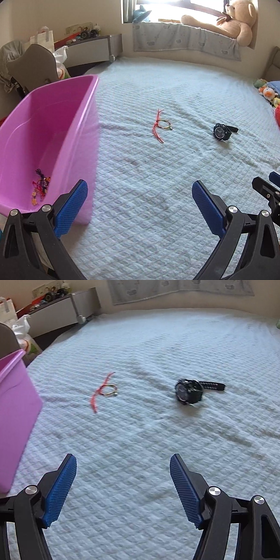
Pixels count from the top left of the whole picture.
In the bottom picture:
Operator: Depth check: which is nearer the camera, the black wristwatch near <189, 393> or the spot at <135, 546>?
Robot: It's the spot at <135, 546>.
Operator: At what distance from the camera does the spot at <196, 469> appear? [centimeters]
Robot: It's roughly 26.6 cm from the lens.
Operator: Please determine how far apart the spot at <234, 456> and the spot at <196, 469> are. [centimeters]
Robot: It comes to 8.2 cm.
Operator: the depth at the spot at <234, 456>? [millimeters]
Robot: It's roughly 268 mm from the lens.
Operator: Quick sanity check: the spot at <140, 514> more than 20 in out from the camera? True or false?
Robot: false
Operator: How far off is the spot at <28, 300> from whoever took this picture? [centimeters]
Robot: 98.2 cm or so.
